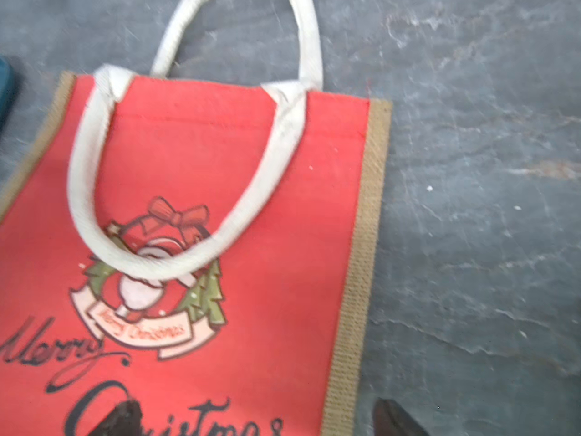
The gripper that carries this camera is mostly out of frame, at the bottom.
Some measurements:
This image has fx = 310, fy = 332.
<question>Still short of the red bag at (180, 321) after the jaws advance 3.6 cm straight ahead? Return JSON.</question>
<answer>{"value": true}</answer>
<question>Is the closest approach of the TCP's axis to the red bag within 3 cm? Return JSON.</question>
<answer>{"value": false}</answer>
